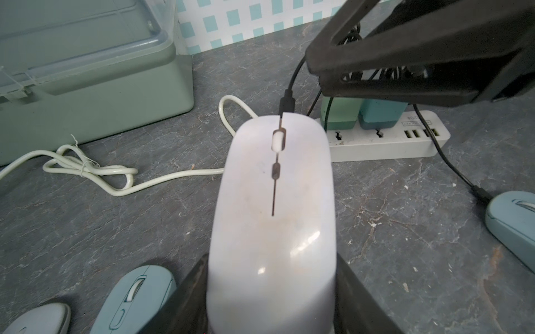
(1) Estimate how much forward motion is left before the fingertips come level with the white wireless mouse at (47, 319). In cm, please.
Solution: 2.9 cm
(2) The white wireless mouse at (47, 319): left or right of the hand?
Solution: left
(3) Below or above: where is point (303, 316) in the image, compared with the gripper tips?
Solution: below
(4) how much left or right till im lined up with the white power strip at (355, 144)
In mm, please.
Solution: right 102 mm
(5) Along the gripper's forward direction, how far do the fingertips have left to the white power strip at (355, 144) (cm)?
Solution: 14.5 cm
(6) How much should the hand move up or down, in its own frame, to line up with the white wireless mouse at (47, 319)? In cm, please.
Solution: down 10.9 cm
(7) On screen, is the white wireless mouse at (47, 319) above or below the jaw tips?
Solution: below
